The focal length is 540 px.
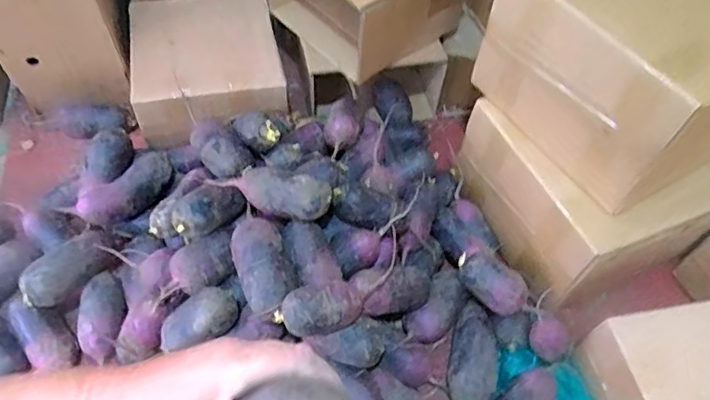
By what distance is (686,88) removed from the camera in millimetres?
575

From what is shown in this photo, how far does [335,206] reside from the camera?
2.469ft

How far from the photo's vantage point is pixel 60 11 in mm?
842

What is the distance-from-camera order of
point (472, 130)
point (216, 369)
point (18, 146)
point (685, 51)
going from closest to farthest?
point (216, 369), point (685, 51), point (472, 130), point (18, 146)

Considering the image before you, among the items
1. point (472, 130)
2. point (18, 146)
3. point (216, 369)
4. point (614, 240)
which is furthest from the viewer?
point (18, 146)

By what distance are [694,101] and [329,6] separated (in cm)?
58.9

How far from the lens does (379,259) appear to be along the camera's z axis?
30.89 inches

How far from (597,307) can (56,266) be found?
0.812 metres

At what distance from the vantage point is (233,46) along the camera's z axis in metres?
0.916

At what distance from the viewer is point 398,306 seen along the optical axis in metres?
0.735

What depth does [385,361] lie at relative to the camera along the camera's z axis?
74.7cm

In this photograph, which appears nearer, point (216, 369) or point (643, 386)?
point (216, 369)

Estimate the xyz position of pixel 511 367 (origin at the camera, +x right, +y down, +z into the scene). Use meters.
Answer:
(0.218, 0.235, 0.760)

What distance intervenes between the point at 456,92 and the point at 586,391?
1.850 feet

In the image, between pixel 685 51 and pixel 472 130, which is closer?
pixel 685 51

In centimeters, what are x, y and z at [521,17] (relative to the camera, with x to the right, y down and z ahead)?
(21.6, -23.7, 70.3)

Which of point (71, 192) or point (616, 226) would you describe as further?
point (71, 192)

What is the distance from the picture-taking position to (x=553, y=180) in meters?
0.749

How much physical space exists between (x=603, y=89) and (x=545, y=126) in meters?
0.099

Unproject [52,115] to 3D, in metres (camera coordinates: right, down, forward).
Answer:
(-0.540, -0.151, 0.970)

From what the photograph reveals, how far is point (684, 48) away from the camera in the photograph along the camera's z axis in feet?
2.059

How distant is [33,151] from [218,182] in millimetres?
457

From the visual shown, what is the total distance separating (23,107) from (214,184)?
20.75 inches
